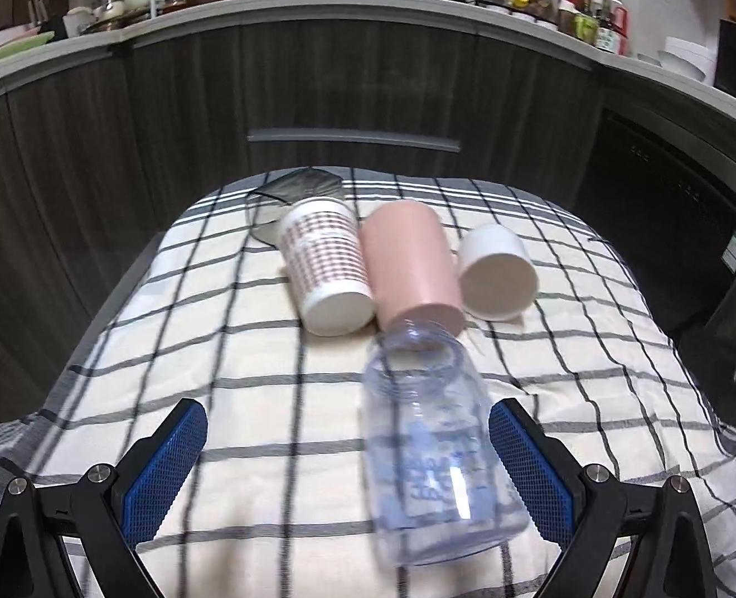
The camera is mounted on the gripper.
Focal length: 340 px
Query: Please tell me the depth of the checked cloth at [218, 349] as seen from the camera. Answer in cm. A rough figure will do.
Result: 24 cm
Query: Could you estimate how far pixel [66, 246] is from the camera, in cm? A rough figure will do.
Result: 60 cm
Query: Give me the range from the camera to the dark translucent container at [291, 189]. Answer in cm. A rough figure will do.
Result: 33 cm
Query: Is pixel [329, 493] nearer to the point the photo was taken from than pixel [523, 78]?
Result: Yes
Query: Which sits in front relative to the camera, pixel [373, 289] or pixel [316, 129]?
Result: Pixel [373, 289]
